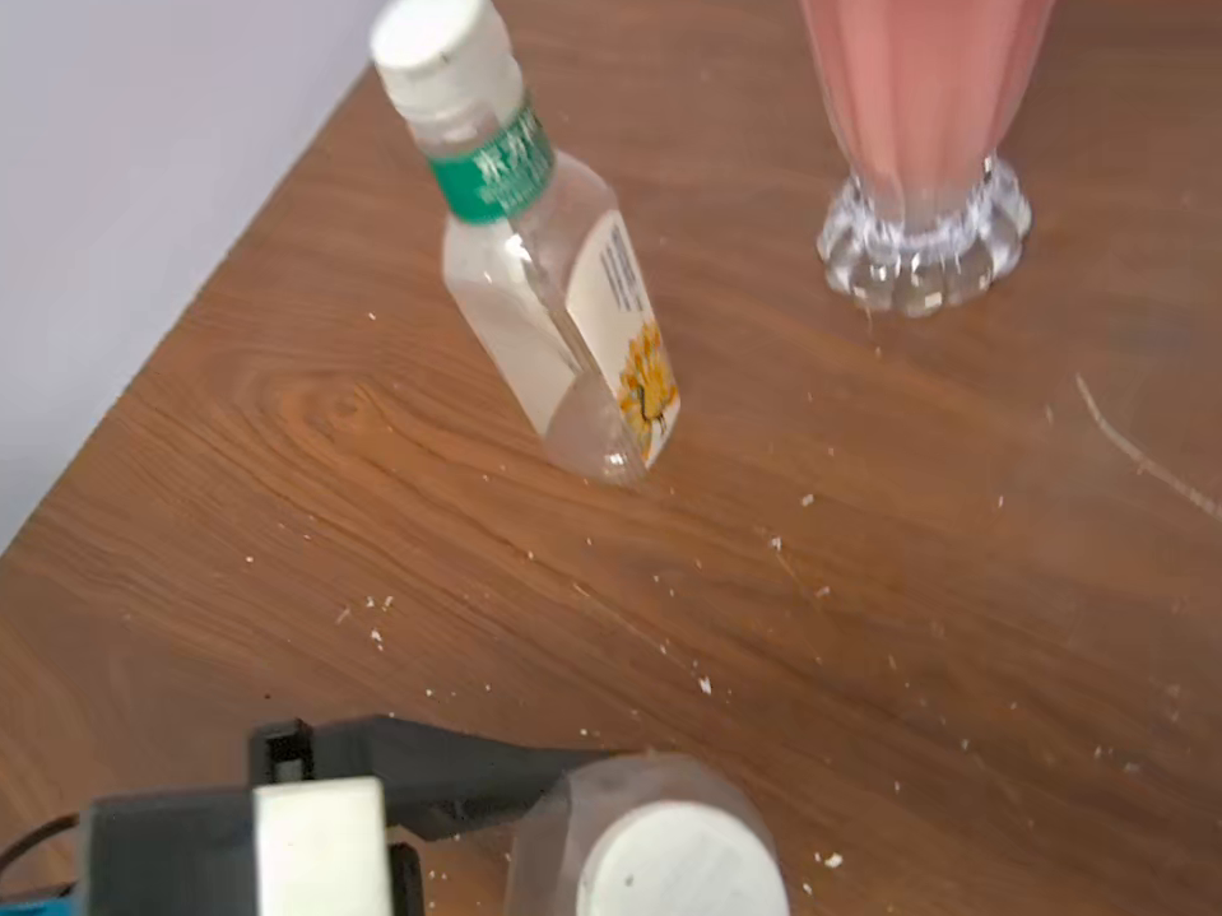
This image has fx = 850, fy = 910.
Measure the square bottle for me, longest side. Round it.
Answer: approximately 0.21 m
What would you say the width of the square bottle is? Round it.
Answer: approximately 0.07 m
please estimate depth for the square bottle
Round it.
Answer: approximately 0.32 m
